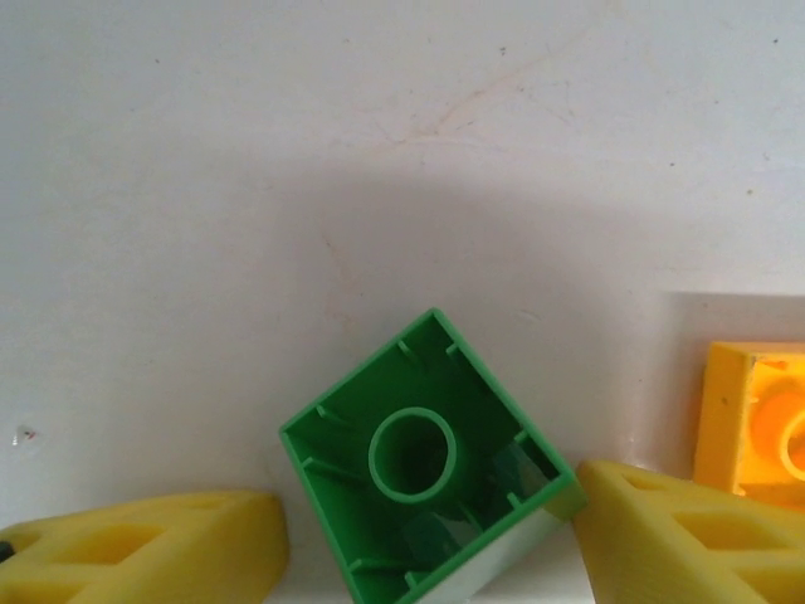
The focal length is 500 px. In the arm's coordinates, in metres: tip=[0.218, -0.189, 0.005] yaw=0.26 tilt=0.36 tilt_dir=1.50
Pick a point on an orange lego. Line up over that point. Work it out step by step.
Orange lego: pixel (750, 449)
Spot straight below the gripper: (411, 485)
Gap right in the picture: about 0.055 m
Gap up in the picture: about 0.010 m
Picture right, in the arm's axes = (cos(yaw), sin(yaw)) = (cos(0.26), sin(0.26)) = (0.966, 0.257)
Picture up, in the arm's axes = (-sin(yaw), cos(yaw)) = (-0.257, 0.966)
Move = gap right * picture right + gap up * picture up = 0.055 * (0.966, 0.257) + 0.010 * (-0.257, 0.966) = (0.051, 0.024) m
New position = tip + move = (0.218, -0.189) + (0.051, 0.024) = (0.269, -0.165) m
Distance to move = sqrt(0.051^2 + 0.024^2) = 0.056 m
Already lined up (within 0.02 m)? 0.056 >= 0.02, so no
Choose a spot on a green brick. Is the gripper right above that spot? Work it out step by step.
Green brick: pixel (404, 428)
Spot straight below the gripper: (411, 485)
Gap right in the picture: about -0.003 m
Gap up in the picture: about 0.016 m
Picture right, in the arm's axes = (cos(yaw), sin(yaw)) = (cos(0.26), sin(0.26)) = (0.966, 0.257)
Picture up, in the arm's axes = (-sin(yaw), cos(yaw)) = (-0.257, 0.966)
Move = gap right * picture right + gap up * picture up = -0.003 * (0.966, 0.257) + 0.016 * (-0.257, 0.966) = (-0.007, 0.015) m
New position = tip + move = (0.218, -0.189) + (-0.007, 0.015) = (0.211, -0.174) m
Distance to move = sqrt((-0.007)^2 + 0.015^2) = 0.017 m
Lined up (within 0.02 m)? 0.017 < 0.02, so yes
